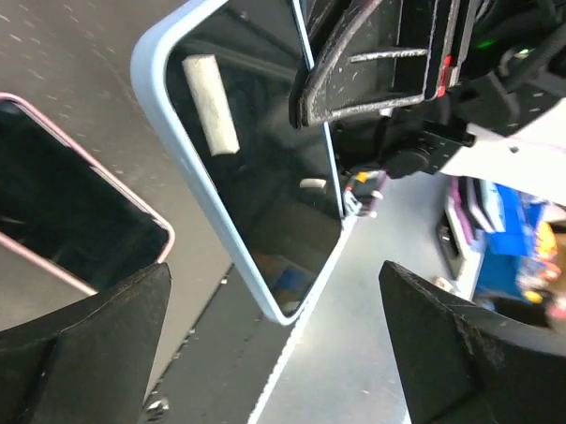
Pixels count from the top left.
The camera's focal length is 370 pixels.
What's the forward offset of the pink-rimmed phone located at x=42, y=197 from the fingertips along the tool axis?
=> 8 centimeters or so.
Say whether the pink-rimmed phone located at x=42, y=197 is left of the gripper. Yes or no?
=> yes
